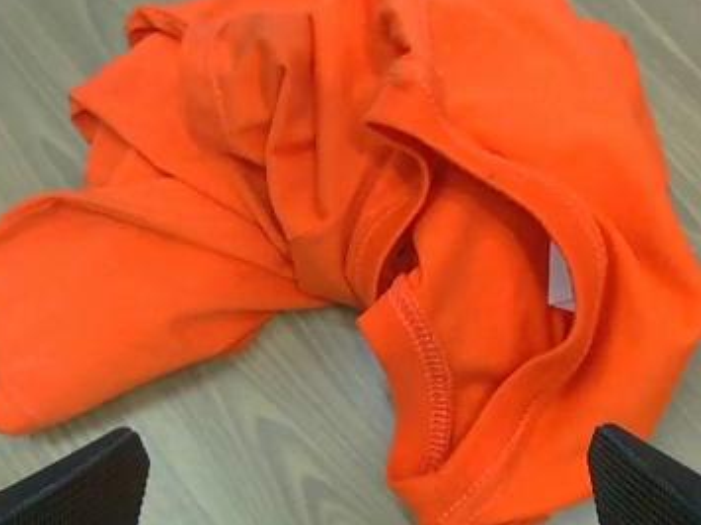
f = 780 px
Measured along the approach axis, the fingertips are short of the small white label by 0.133 meters.
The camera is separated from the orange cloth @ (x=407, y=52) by 0.289 meters.
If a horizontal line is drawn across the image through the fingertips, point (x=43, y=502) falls below it.
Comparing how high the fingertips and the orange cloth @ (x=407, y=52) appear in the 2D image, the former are lower.
